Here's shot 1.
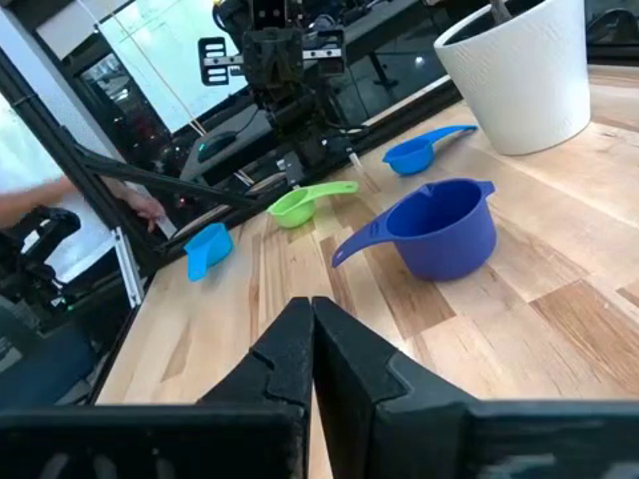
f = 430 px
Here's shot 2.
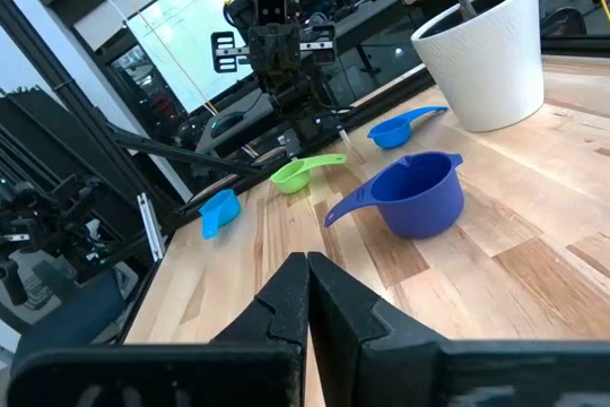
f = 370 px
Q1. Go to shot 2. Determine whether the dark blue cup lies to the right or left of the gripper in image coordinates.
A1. right

